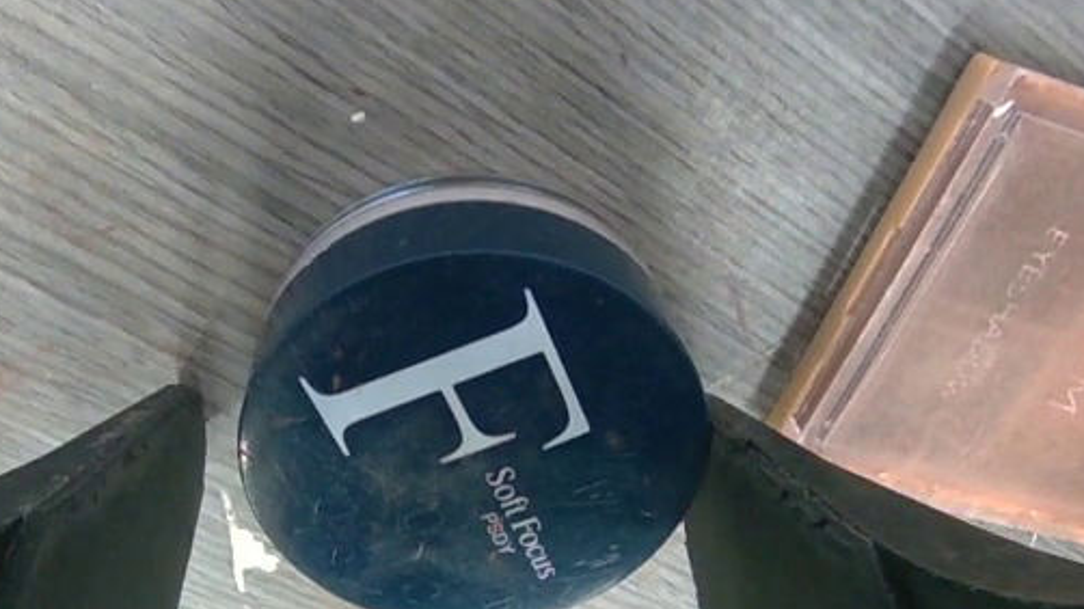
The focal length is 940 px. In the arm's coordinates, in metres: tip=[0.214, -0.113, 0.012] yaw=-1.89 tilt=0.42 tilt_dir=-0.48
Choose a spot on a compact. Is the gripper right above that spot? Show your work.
Compact: pixel (489, 366)
Going straight down, the gripper lands at: (435, 418)
Offset right in the image ≈ 0.005 m
Offset up in the image ≈ 0.024 m
Image right, in the arm's axes = (cos(yaw), sin(yaw)) = (cos(-1.89), sin(-1.89)) = (-0.314, -0.949)
Image up, in the arm's axes = (-sin(yaw), cos(yaw)) = (0.949, -0.314)
Move = offset right * image right + offset up * image up = 0.005 * (-0.314, -0.949) + 0.024 * (0.949, -0.314) = (0.021, -0.012) m
Target = tip + move = (0.214, -0.113) + (0.021, -0.012) = (0.235, -0.125) m
Length of the move = sqrt(0.021^2 + (-0.012)^2) = 0.024 m
Lined up (within 0.02 m)? 0.024 >= 0.02, so no
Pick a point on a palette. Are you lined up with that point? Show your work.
Palette: pixel (1074, 322)
Going straight down, the gripper lands at: (435, 418)
Offset right in the image ≈ 0.099 m
Offset up in the image ≈ 0.017 m
Image right, in the arm's axes = (cos(yaw), sin(yaw)) = (cos(-1.89), sin(-1.89)) = (-0.314, -0.949)
Image up, in the arm's axes = (-sin(yaw), cos(yaw)) = (0.949, -0.314)
Move = offset right * image right + offset up * image up = 0.099 * (-0.314, -0.949) + 0.017 * (0.949, -0.314) = (-0.015, -0.099) m
Target = tip + move = (0.214, -0.113) + (-0.015, -0.099) = (0.199, -0.212) m
Length of the move = sqrt((-0.015)^2 + (-0.099)^2) = 0.100 m
Lined up (within 0.02 m)? 0.100 >= 0.02, so no
